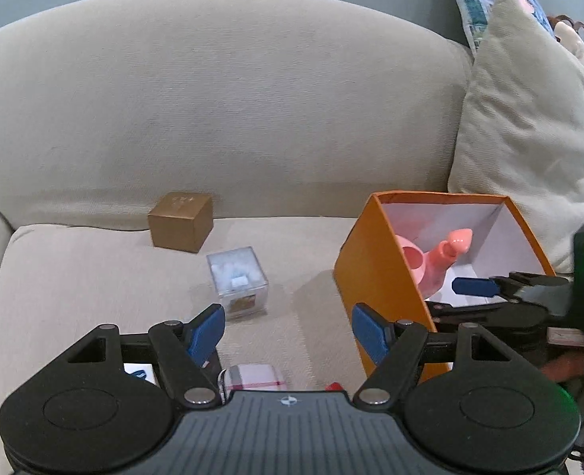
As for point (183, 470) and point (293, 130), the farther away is point (293, 130).
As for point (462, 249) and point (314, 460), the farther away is point (462, 249).
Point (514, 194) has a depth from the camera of 0.34 m.
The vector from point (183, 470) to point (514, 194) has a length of 0.47 m.
